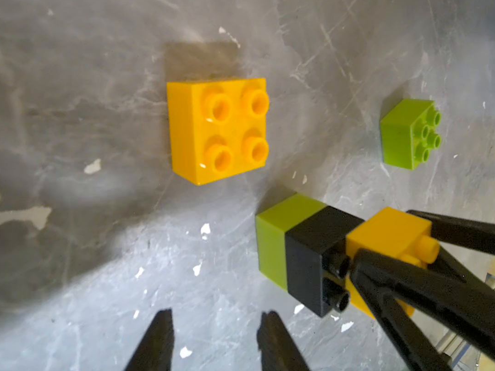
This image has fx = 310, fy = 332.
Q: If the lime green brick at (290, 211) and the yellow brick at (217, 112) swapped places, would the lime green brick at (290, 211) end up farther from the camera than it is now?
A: No
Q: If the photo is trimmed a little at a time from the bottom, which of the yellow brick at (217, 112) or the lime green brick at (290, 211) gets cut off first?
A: The lime green brick
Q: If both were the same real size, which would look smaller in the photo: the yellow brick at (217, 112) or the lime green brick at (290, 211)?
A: The lime green brick
